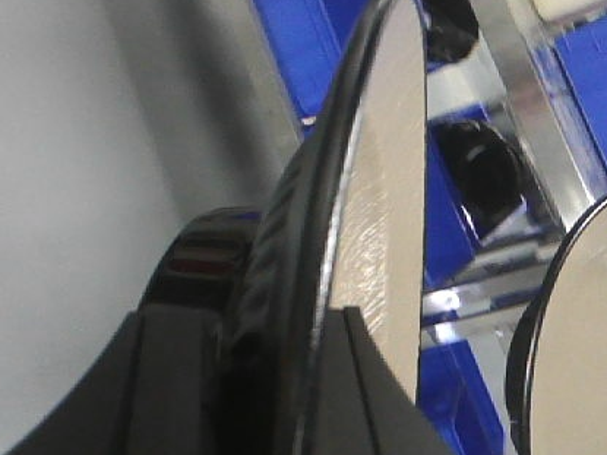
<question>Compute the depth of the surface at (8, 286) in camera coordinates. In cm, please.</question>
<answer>124.4 cm or so.</answer>
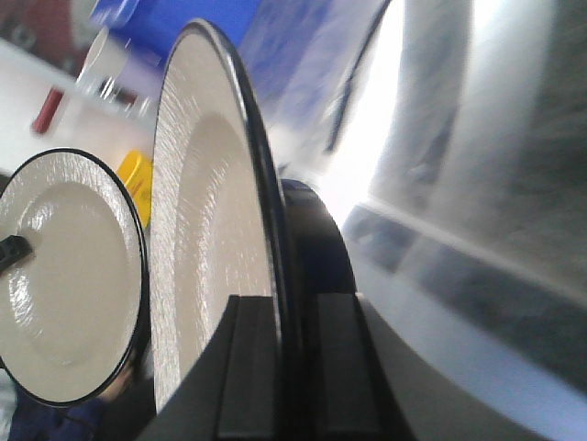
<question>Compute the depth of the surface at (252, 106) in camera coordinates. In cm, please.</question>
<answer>10.7 cm or so.</answer>
